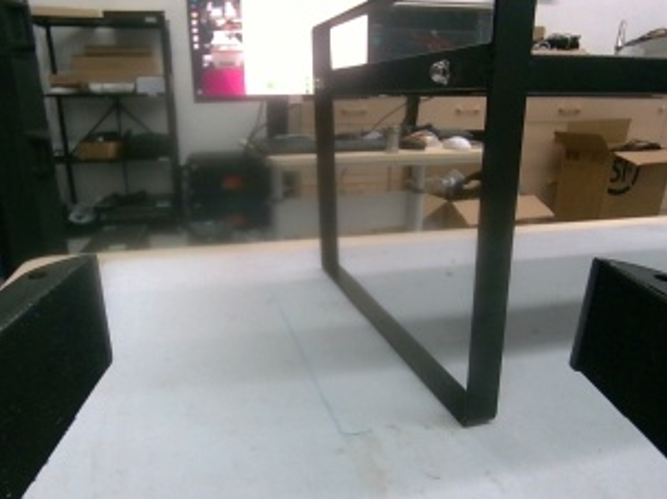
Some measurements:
[request] Say the depth of pixel x=25, y=38. Tell me briefly.
[reply] Estimated at 1.93m.
[request] Give me the range from the camera to pixel x=161, y=150. Tell me briefly.
[reply] Somewhere near 2.82m.
[request] How far away from the viewer does pixel x=177, y=212 sit? Tell me briefly.
[reply] The depth is 2.76m.
[request] Compare the depth of pixel x=56, y=220 and pixel x=496, y=324. Which is farther? Tell me briefly.
[reply] Pixel x=56, y=220, it's more distant.
[request] Which is farther away in this picture, pixel x=386, y=434 or pixel x=346, y=86? Tell me briefly.
[reply] Probably pixel x=346, y=86.
[request] What is the direct line distance between pixel x=346, y=86 and pixel x=161, y=150? Tell me briefly.
[reply] That's roughly 2.78m.
